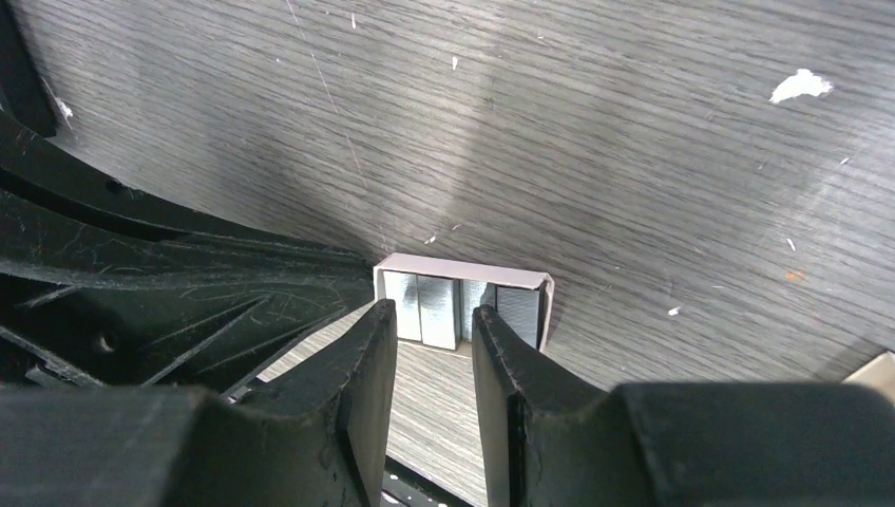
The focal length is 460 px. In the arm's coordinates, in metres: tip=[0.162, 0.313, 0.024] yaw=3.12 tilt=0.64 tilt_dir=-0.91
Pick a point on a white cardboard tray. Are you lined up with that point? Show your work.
White cardboard tray: pixel (464, 268)
Where the gripper would land if lowered straight down: (441, 305)
Gap right in the image ~ 0.007 m
Gap up in the image ~ 0.013 m
Image right, in the arm's axes = (cos(yaw), sin(yaw)) = (cos(3.12), sin(3.12)) = (-1.000, 0.022)
Image up, in the arm's axes = (-sin(yaw), cos(yaw)) = (-0.022, -1.000)
Move = gap right * image right + gap up * image up = 0.007 * (-1.000, 0.022) + 0.013 * (-0.022, -1.000) = (-0.007, -0.013) m
New position = tip + move = (0.162, 0.313) + (-0.007, -0.013) = (0.155, 0.300) m
Distance to move = sqrt((-0.007)**2 + (-0.013)**2) = 0.015 m
Lined up (within 0.02 m)? 0.015 < 0.02, so yes
